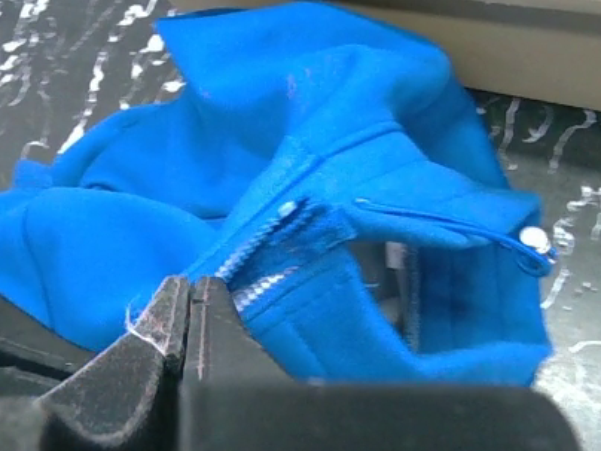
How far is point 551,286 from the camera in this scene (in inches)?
15.96

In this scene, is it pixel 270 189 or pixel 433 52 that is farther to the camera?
pixel 433 52

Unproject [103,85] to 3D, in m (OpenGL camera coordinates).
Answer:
(-0.170, 0.121, -0.539)

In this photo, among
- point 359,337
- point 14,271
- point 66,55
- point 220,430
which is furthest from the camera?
point 66,55

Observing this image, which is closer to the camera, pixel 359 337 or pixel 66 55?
pixel 359 337

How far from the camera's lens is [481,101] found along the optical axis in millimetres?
449

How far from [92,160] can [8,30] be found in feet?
0.736

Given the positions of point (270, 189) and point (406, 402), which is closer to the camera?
point (406, 402)

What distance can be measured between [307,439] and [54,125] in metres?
0.561

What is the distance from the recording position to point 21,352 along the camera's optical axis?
0.201m

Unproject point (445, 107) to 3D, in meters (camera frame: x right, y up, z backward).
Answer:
(0.075, 0.062, -0.349)

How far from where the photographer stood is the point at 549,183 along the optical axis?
0.422 meters

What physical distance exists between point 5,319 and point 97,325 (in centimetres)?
16.4

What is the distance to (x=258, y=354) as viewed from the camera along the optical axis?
0.311 feet

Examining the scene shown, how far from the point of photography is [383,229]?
235 mm

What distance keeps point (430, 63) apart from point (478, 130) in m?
0.063

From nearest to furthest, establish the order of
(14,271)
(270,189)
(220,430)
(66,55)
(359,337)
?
(220,430), (359,337), (270,189), (14,271), (66,55)

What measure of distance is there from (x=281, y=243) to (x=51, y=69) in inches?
16.74

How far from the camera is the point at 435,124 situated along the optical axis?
0.350m

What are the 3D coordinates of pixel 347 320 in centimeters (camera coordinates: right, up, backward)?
(1.5, -3.1, -21.6)

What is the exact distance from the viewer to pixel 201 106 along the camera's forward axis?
0.362 m

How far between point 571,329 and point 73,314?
29.1 centimetres

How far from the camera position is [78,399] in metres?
0.075
